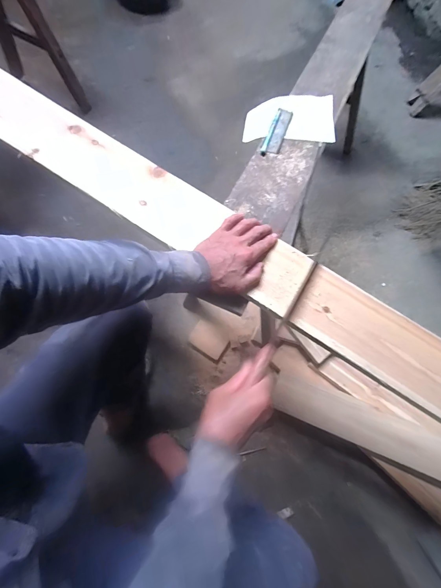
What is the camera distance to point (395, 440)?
800 millimetres

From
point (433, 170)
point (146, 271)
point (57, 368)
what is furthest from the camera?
point (433, 170)

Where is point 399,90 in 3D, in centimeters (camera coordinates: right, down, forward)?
(91.8, -104.1, 142.4)

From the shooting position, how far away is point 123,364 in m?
0.503

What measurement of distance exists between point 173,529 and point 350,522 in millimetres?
744

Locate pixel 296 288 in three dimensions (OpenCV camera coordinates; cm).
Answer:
(13.0, -1.0, 48.0)

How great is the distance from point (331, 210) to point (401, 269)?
36.1 centimetres

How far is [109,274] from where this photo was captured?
331 mm

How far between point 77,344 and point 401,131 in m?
1.665

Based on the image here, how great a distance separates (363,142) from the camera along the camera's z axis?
130.0 cm

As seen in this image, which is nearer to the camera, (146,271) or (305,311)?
(146,271)

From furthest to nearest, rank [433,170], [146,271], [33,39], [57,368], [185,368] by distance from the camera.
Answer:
[433,170], [33,39], [185,368], [57,368], [146,271]

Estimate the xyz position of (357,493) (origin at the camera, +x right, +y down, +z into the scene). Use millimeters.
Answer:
(411, 596, 832)

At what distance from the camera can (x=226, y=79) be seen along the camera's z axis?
4.463 feet

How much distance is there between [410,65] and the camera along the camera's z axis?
153.2 centimetres

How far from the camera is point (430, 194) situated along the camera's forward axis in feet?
3.665

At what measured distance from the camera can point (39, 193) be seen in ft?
3.861

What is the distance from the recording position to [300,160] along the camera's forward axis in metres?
0.609

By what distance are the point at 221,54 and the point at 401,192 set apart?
109.6 cm

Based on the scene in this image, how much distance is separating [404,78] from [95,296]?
1.948 metres

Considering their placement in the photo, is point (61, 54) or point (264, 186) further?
point (61, 54)

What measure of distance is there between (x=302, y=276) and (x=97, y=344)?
37.0cm

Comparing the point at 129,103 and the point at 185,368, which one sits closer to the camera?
the point at 185,368
